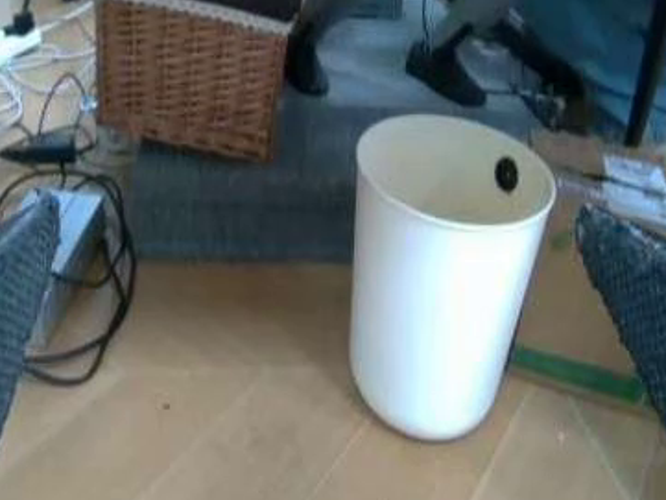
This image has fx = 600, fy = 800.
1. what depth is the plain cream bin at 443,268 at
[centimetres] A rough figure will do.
It's 63 centimeters away.
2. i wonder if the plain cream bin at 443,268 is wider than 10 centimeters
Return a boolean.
true
